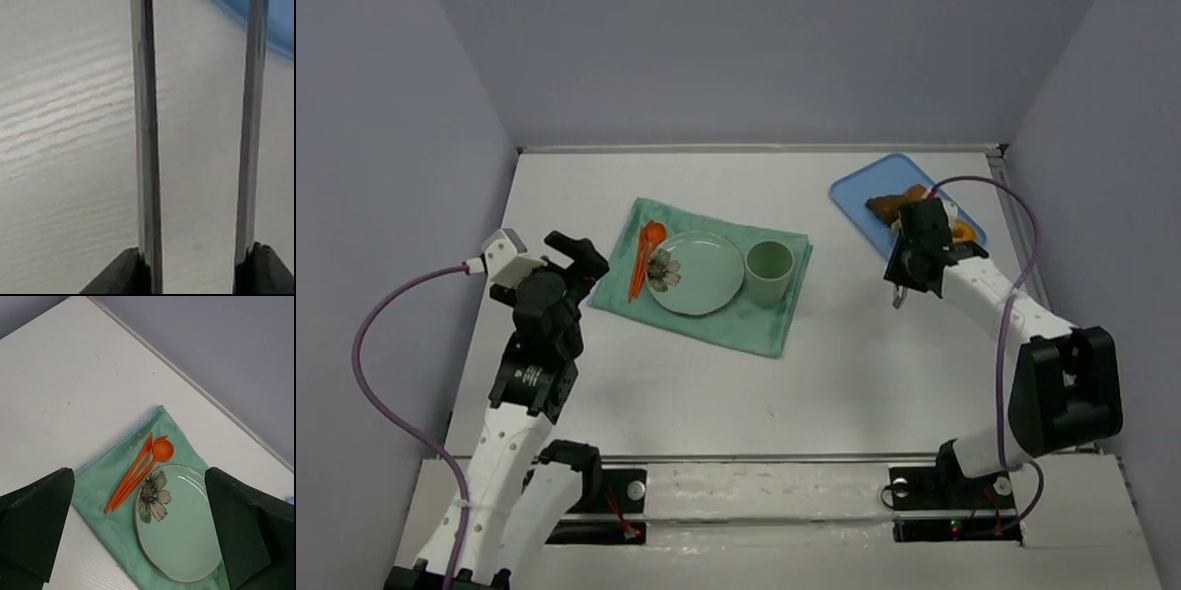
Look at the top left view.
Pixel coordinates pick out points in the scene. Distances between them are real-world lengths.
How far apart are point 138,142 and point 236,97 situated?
0.04 metres

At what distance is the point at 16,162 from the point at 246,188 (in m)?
0.09

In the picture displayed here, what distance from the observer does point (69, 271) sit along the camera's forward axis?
246 mm

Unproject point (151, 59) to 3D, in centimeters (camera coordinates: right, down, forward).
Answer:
(0.2, -3.4, 22.7)

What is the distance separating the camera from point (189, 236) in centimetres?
23.4

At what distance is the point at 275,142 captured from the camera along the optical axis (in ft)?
0.73

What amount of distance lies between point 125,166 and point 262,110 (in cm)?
5.9

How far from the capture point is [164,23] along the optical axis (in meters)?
0.22

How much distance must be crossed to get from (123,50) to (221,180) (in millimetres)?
63

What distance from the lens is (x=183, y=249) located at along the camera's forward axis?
0.24 metres

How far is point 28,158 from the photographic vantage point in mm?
242

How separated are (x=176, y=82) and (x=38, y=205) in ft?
0.25

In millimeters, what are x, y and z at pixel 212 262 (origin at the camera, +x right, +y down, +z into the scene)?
(27, 47, 234)

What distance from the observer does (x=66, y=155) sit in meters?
0.24

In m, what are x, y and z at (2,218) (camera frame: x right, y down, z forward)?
(-0.060, 0.030, 0.248)

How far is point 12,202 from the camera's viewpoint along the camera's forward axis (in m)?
0.25

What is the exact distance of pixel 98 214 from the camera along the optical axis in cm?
24.0
